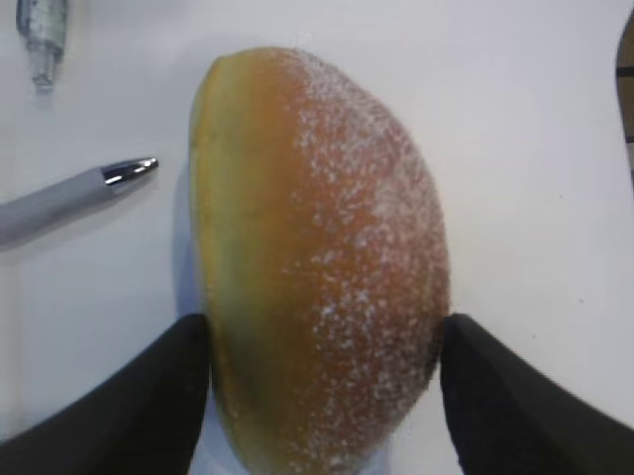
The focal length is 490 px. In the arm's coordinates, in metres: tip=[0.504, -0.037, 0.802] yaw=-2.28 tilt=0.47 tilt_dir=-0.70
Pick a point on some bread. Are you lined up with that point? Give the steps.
Bread: pixel (318, 215)
Where the gripper would land: (326, 349)
Gap right in the image ≈ -0.003 m
Gap up in the image ≈ 0.031 m
Image right, in the arm's axes = (cos(yaw), sin(yaw)) = (cos(-2.28), sin(-2.28)) = (-0.651, -0.759)
Image up, in the arm's axes = (-sin(yaw), cos(yaw)) = (0.759, -0.651)
Move = gap right × image right + gap up × image up = -0.003 × (-0.651, -0.759) + 0.031 × (0.759, -0.651) = (0.025, -0.018) m
New position = tip + move = (0.504, -0.037) + (0.025, -0.018) = (0.529, -0.055) m
Length of the move = √(0.025² + (-0.018)²) = 0.031 m
Lined up (within 0.02 m)? 0.031 ≥ 0.02, so no
